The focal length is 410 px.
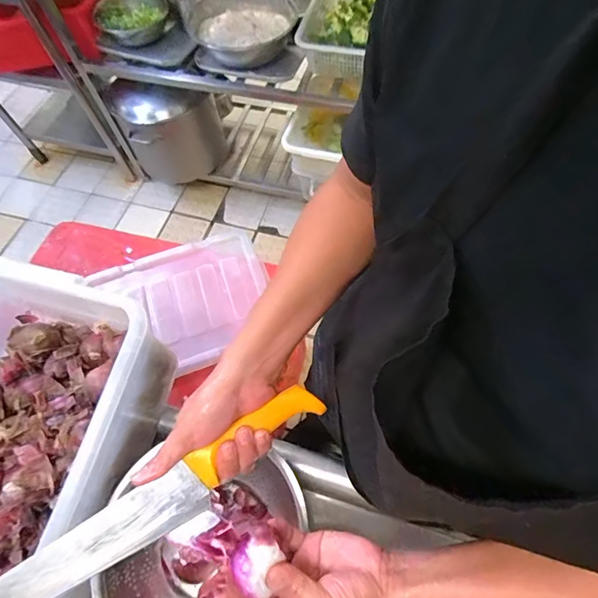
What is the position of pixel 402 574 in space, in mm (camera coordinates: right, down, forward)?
(90, 238, 361)

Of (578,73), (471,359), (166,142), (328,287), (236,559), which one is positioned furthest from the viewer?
(166,142)

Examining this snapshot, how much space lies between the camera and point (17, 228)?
1.765 m

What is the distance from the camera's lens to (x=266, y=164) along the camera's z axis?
1739mm

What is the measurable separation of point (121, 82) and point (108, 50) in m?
0.148

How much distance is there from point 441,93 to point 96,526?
0.424 meters

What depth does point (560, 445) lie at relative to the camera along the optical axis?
22.2cm

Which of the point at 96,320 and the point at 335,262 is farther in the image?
the point at 96,320

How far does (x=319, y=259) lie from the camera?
407 mm

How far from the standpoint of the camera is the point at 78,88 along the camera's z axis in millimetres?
1481

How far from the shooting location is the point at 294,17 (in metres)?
1.264

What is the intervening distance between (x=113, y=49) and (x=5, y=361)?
114.7 centimetres

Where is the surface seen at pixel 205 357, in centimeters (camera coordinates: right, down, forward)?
(-19.7, 12.4, 88.7)

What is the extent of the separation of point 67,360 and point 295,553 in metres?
0.369

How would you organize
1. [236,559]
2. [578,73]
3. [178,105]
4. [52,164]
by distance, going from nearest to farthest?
1. [578,73]
2. [236,559]
3. [178,105]
4. [52,164]

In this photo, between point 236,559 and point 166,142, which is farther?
point 166,142

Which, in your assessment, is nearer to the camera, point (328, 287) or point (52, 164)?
point (328, 287)

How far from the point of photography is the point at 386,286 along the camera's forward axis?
32.4 cm

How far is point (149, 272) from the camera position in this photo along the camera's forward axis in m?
0.981

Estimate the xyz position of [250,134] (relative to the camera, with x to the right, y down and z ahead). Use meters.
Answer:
(-0.221, -0.759, 1.855)

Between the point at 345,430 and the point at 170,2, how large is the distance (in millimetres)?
1495

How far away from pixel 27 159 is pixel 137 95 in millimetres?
906
